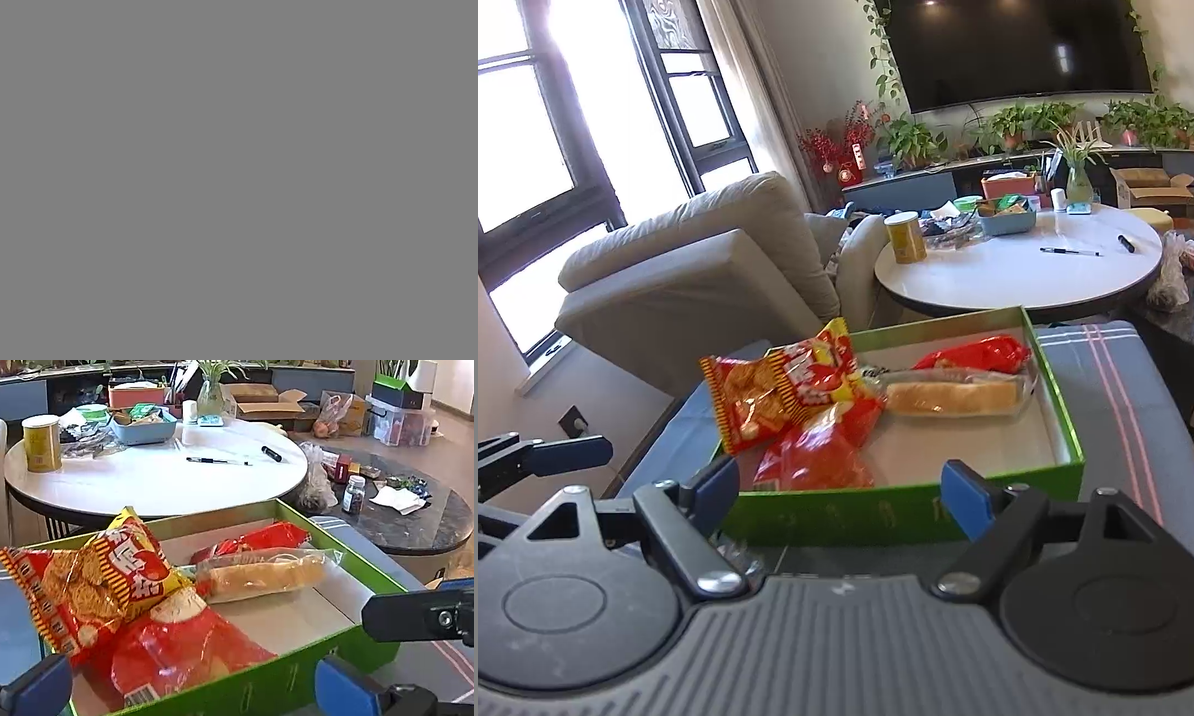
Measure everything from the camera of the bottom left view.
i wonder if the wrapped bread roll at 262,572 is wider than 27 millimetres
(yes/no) yes
